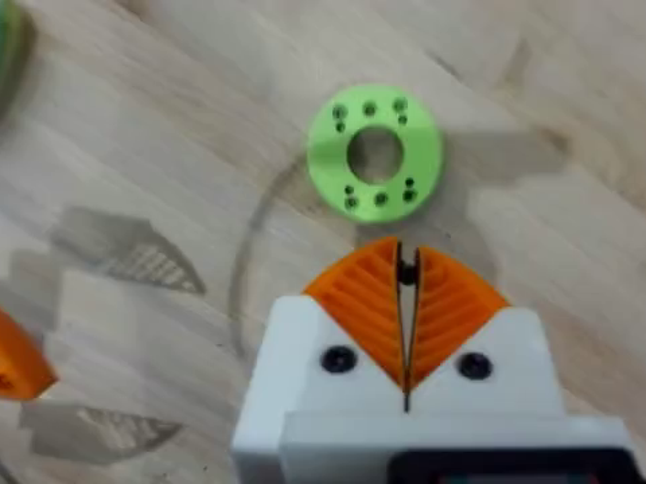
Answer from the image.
Operator: Hey, how wide's the lime-green disc at pixel (369, 106)? Use a full sentence.
Robot: The physical width of the lime-green disc at pixel (369, 106) comes out to 8.7 centimeters.
Operator: From the camera, how far is the lime-green disc at pixel (369, 106)? Use a full sentence.
Robot: The camera sees the lime-green disc at pixel (369, 106) at a depth of 31.7 centimeters.
